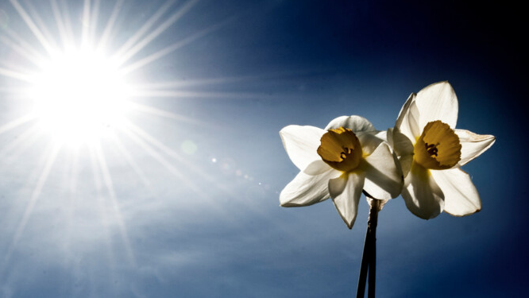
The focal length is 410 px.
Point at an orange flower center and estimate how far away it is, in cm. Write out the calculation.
Position in the image: (438, 146)
Edges: (435, 168), (440, 121)
Apparent size = sqrt((440 - 435)^2 + (168 - 121)^2) = 47 px
Actual size ≈ 2.8 cm
Distance = focal length * actual size / apparent size = 410 * 2.8 / 47 = 24.4 cm
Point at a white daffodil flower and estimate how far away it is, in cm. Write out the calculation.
Position in the image: (436, 153)
Edges: (426, 87), (447, 212)
Apparent size = sqrt((447 - 426)^2 + (212 - 87)^2) = 127 px
Actual size ≈ 7.5 cm
Distance = focal length * actual size / apparent size = 410 * 7.5 / 127 = 24.2 cm
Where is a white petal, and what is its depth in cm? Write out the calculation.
Position in the image: (422, 193)
Edges: (412, 164), (431, 218)
Apparent size = sqrt((431 - 412)^2 + (218 - 164)^2) = 57 px
Actual size ≈ 3.2 cm
Distance = focal length * actual size / apparent size = 410 * 3.2 / 57 = 23.0 cm
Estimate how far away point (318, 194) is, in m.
0.245
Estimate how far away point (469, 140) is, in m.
0.255
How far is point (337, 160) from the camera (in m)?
0.247
